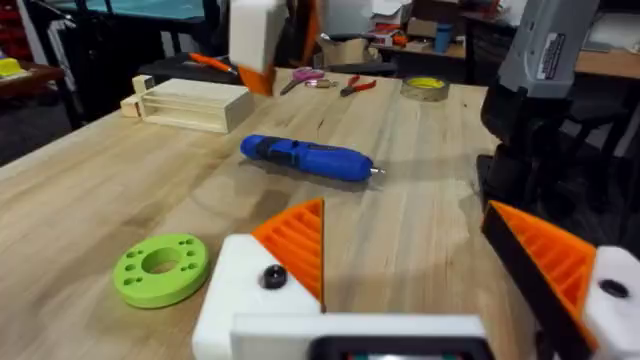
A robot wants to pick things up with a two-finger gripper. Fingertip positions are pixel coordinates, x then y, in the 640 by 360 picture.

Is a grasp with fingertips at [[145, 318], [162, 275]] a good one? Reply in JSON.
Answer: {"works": true}

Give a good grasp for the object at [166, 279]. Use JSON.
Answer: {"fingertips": [[156, 271], [229, 264]]}

